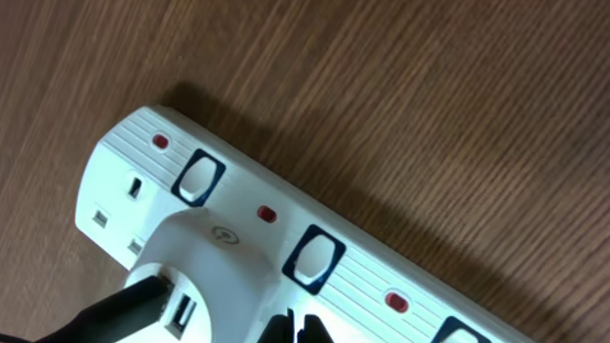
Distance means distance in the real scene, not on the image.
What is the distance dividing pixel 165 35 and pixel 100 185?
7.2 centimetres

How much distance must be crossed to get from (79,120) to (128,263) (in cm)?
8.4

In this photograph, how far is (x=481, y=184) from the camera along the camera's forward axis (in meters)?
0.142

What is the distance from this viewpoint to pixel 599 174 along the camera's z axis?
0.423ft

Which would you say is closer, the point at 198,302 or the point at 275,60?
the point at 198,302

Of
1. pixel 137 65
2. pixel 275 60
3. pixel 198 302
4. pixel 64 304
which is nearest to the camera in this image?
pixel 198 302

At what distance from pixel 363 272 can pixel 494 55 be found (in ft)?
0.274

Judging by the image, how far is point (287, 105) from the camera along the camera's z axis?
0.542ft

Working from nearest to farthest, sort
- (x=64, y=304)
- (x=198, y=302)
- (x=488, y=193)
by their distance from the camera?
1. (x=198, y=302)
2. (x=488, y=193)
3. (x=64, y=304)

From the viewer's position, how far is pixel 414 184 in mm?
150

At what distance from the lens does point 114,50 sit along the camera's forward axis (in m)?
0.195

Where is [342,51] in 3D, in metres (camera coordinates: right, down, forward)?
(0.014, -0.044, 0.155)

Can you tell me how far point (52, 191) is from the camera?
220 millimetres

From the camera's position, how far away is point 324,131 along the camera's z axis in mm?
161

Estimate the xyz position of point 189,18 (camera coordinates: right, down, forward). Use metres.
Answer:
(-0.050, -0.066, 0.178)

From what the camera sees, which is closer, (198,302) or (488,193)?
(198,302)

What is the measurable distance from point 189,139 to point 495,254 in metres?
0.120

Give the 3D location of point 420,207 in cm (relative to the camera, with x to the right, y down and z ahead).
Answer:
(4.2, 1.3, 15.0)

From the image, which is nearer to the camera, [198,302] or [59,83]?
[198,302]

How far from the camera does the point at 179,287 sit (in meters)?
0.120

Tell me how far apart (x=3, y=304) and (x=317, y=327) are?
254mm

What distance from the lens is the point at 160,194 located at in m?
0.161

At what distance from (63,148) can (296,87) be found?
135 millimetres
